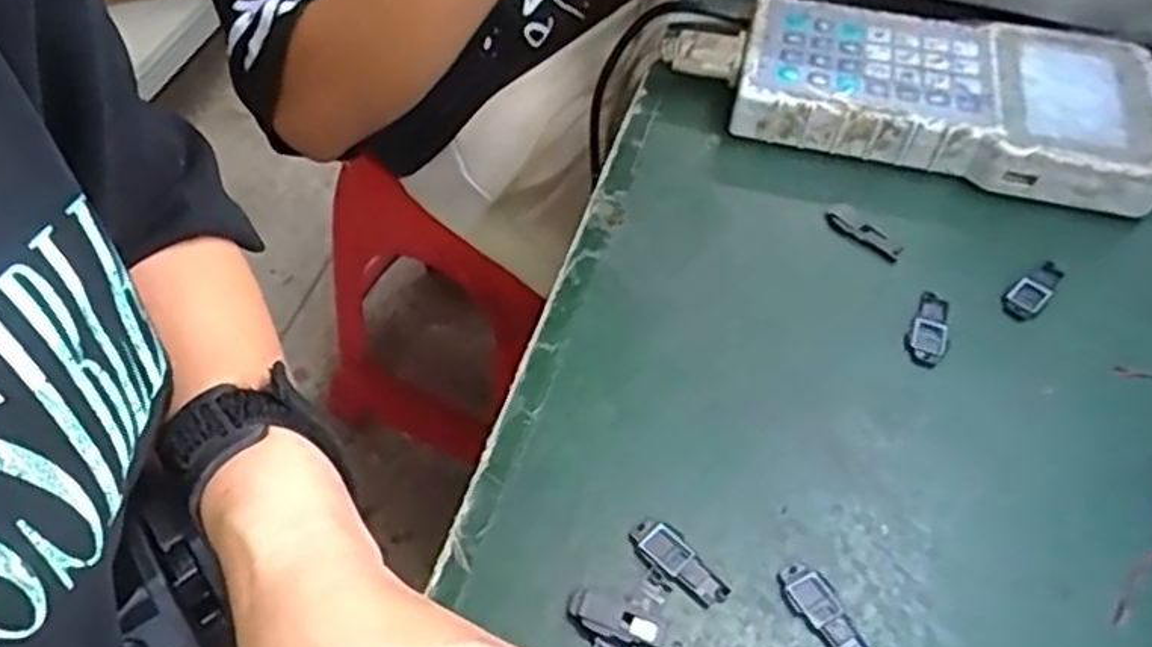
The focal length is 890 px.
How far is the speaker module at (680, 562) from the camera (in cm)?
32.6
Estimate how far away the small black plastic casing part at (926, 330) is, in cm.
39.0
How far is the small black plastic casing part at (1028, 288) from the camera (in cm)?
40.1
